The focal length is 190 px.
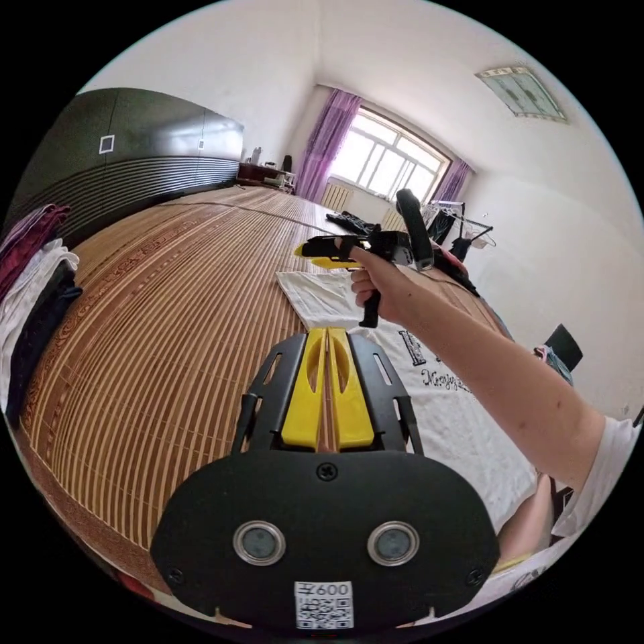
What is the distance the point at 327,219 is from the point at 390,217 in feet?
14.988

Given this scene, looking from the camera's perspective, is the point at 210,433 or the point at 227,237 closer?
the point at 210,433

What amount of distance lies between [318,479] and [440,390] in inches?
25.23

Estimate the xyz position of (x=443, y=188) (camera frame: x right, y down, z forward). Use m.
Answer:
(3.626, -4.331, 4.179)

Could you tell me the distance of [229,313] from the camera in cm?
44.8

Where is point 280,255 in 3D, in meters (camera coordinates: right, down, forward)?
(-0.195, -0.320, 0.771)

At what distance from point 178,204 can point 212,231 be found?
0.680 meters

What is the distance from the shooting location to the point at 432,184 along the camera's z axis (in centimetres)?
426.6

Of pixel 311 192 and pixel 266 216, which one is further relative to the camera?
pixel 311 192

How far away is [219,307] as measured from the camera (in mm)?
448

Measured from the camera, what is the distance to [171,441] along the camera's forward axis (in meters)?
0.210

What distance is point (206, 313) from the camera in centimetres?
41.7

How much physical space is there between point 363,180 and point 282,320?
19.117 feet

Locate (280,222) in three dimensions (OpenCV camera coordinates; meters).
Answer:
(-0.288, -0.681, 1.081)

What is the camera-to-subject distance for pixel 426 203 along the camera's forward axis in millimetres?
4602

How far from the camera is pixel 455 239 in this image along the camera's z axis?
134.04 inches

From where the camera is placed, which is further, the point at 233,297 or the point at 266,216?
the point at 266,216

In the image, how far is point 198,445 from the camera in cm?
23.0

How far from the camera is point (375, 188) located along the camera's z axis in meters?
4.522

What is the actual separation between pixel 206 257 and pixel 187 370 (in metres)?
0.455

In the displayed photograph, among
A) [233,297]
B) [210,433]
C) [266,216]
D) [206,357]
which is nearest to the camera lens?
[210,433]

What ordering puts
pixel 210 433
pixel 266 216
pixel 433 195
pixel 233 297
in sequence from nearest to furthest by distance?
1. pixel 210 433
2. pixel 233 297
3. pixel 266 216
4. pixel 433 195

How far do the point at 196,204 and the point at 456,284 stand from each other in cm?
225.9
